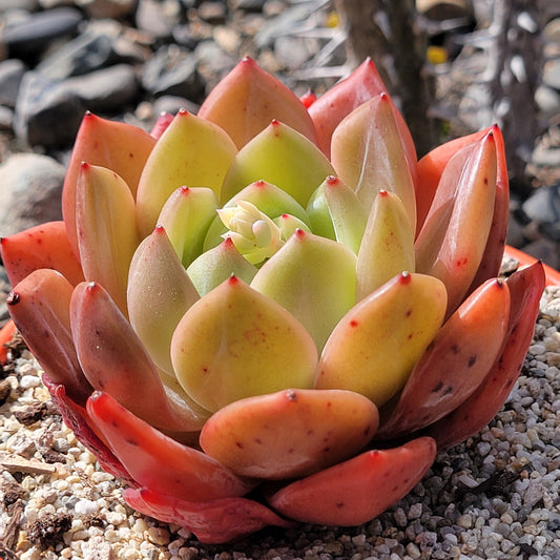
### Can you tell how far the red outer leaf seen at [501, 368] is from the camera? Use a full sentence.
The red outer leaf seen at [501, 368] is at a depth of 23.5 cm.

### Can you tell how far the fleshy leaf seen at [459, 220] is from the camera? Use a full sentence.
The fleshy leaf seen at [459, 220] is at a depth of 23.4 cm.

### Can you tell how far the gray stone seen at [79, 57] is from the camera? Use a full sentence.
The gray stone seen at [79, 57] is at a depth of 61.1 cm.

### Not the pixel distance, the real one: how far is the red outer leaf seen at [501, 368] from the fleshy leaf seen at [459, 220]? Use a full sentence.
The red outer leaf seen at [501, 368] and the fleshy leaf seen at [459, 220] are 2.7 cm apart.

